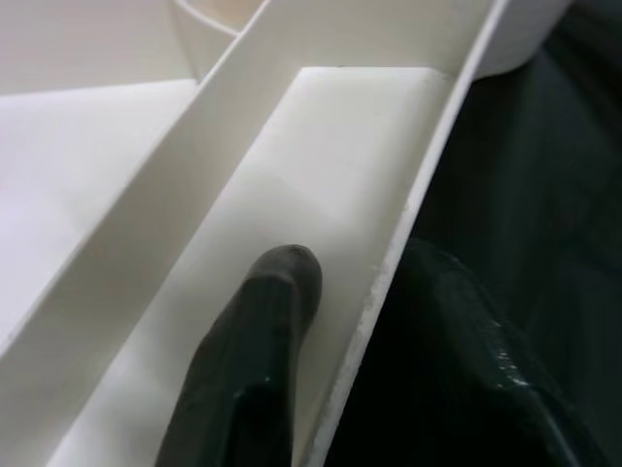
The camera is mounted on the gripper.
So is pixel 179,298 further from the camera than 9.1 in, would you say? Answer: no
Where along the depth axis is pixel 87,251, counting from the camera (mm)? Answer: around 99 mm
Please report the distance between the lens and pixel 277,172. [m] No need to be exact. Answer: around 0.15 m
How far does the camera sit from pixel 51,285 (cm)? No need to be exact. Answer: around 10 cm
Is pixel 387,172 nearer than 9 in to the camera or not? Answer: yes
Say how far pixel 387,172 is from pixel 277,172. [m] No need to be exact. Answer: around 0.04 m
